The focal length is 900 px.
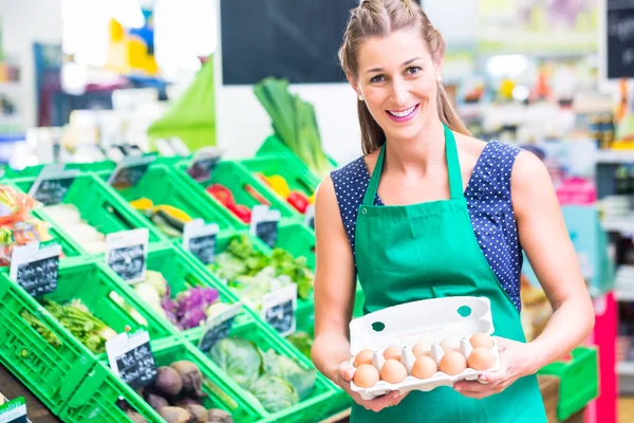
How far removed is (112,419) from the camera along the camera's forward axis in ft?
7.61

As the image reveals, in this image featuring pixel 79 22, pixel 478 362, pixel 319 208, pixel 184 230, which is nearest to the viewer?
pixel 478 362

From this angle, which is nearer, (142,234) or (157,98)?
(142,234)

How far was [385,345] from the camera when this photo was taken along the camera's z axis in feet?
6.40

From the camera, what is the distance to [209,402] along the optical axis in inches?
107

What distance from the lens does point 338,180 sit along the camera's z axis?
6.91 ft

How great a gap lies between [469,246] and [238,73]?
278cm

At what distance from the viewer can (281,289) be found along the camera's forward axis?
312cm

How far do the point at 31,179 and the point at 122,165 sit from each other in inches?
14.5

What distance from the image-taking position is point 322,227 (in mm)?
2113

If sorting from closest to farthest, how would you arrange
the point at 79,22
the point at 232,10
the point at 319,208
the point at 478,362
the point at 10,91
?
the point at 478,362
the point at 319,208
the point at 232,10
the point at 10,91
the point at 79,22

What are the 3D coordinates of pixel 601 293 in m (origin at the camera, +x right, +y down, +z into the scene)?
(1.45, 0.42, 4.61)

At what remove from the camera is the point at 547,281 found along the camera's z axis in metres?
1.95

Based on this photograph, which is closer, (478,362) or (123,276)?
(478,362)

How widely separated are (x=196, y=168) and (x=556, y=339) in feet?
7.00

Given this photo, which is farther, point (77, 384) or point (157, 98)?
point (157, 98)

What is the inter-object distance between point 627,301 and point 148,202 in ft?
14.9

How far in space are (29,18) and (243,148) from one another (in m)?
7.12

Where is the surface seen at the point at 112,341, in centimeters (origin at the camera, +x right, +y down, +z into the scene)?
(-53, 33, 233)

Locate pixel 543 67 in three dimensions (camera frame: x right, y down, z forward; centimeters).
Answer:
(191, -122, 762)

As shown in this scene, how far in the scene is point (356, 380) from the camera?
1.76 m

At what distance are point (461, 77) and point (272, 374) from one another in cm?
518

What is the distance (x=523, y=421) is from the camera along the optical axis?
2016 mm
